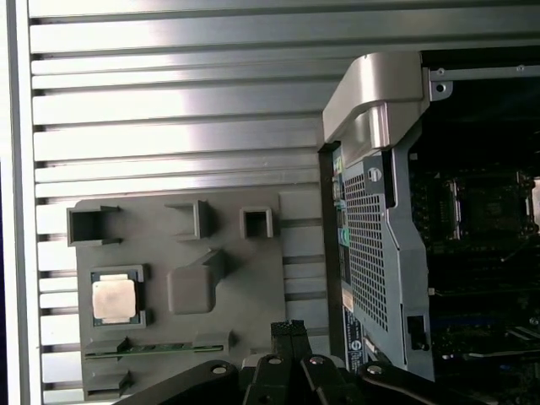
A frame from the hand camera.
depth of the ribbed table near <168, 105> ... 36.7 centimetres
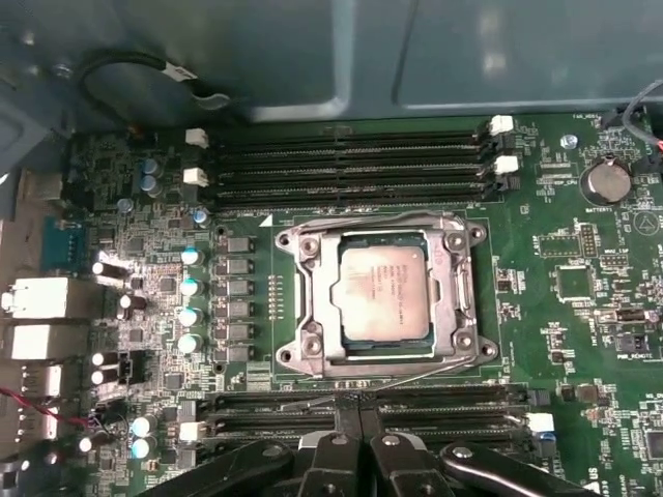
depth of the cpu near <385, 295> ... 18.9 centimetres
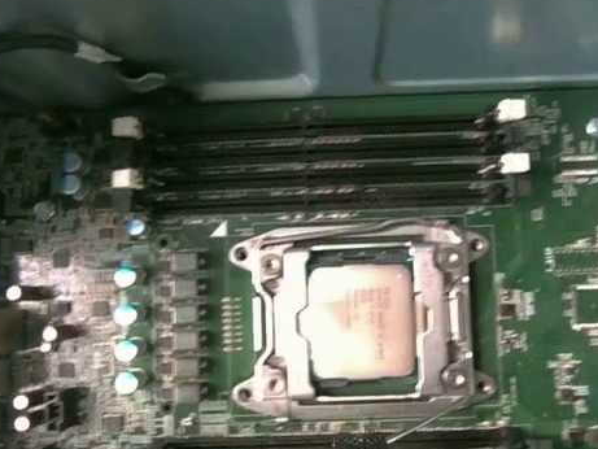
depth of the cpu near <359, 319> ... 19.4 centimetres
